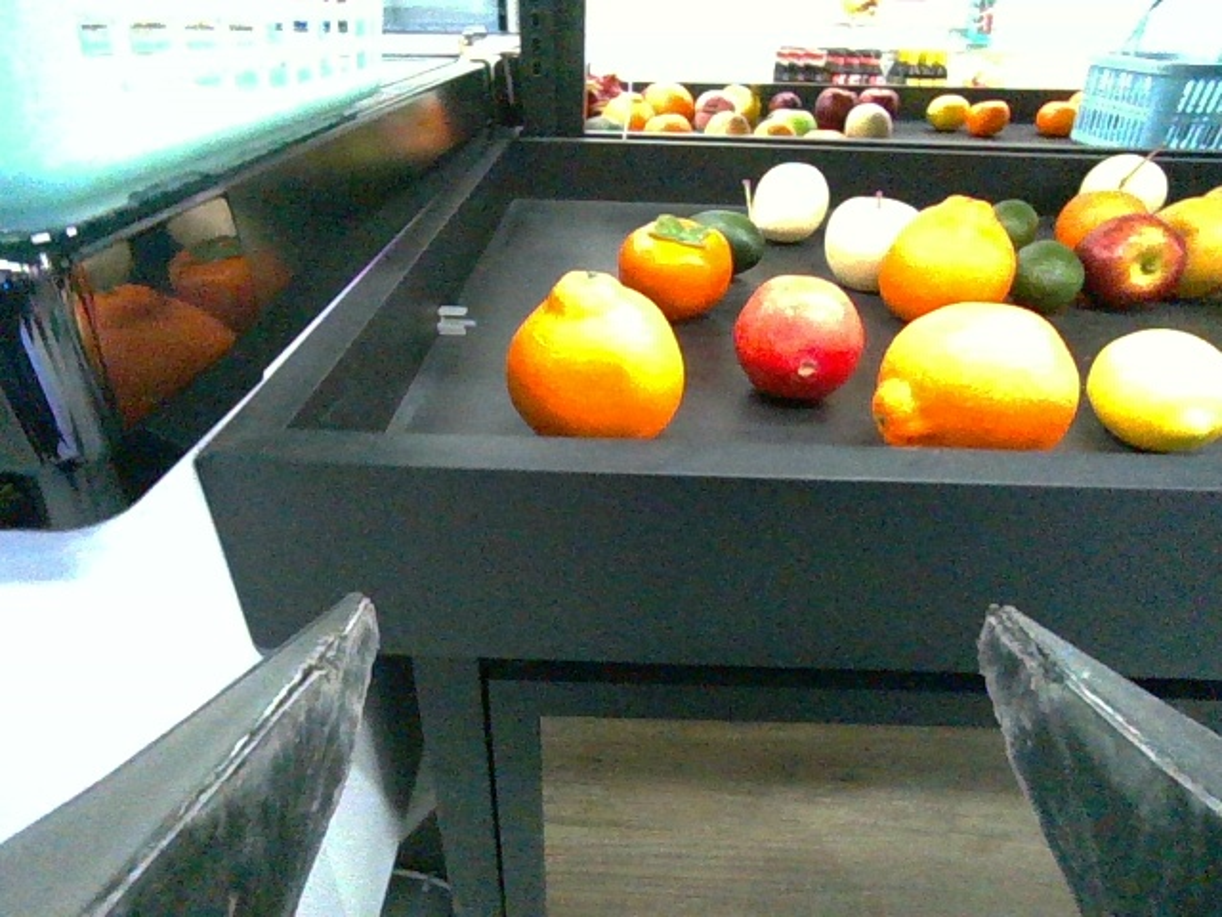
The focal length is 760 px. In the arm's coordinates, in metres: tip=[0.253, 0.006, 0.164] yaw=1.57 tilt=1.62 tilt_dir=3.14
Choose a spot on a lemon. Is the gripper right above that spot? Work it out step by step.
Lemon: pixel (1156, 381)
Spot straight below the gripper: below the image
Error right in the image ≈ 0.271 m
Error up in the image ≈ 0.278 m
Image right, in the arm's axes = (cos(yaw), sin(yaw)) = (cos(1.57), sin(1.57)) = (0.001, 1.000)
Image up, in the arm's axes = (-sin(yaw), cos(yaw)) = (-1.000, 0.001)
Move = error right * image right + error up * image up = 0.271 * (0.001, 1.000) + 0.278 * (-1.000, 0.001) = (-0.278, 0.271) m
Target = tip + move = (0.253, 0.006) + (-0.278, 0.271) = (-0.025, 0.277) m
Distance to move = sqrt((-0.278)^2 + 0.271^2) = 0.388 m
Lined up (within 0.02 m)? 0.388 >= 0.02, so no
